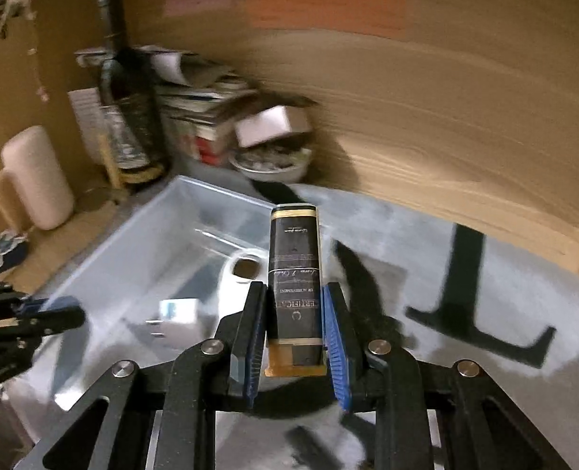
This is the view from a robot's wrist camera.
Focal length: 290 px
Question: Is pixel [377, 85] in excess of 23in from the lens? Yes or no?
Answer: No

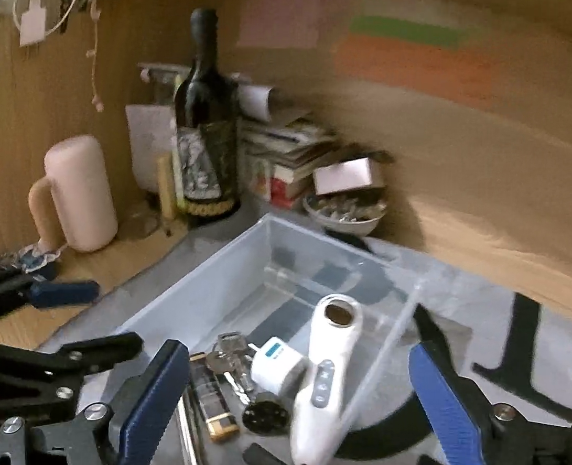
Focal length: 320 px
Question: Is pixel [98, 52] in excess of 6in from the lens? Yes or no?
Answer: Yes

